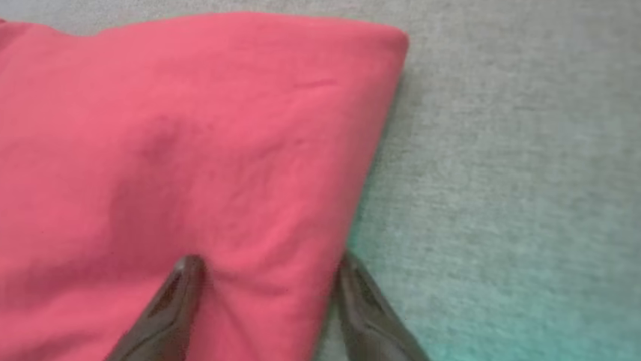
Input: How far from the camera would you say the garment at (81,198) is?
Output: 101 mm
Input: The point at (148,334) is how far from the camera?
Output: 71 mm
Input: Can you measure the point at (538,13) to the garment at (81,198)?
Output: 141 mm
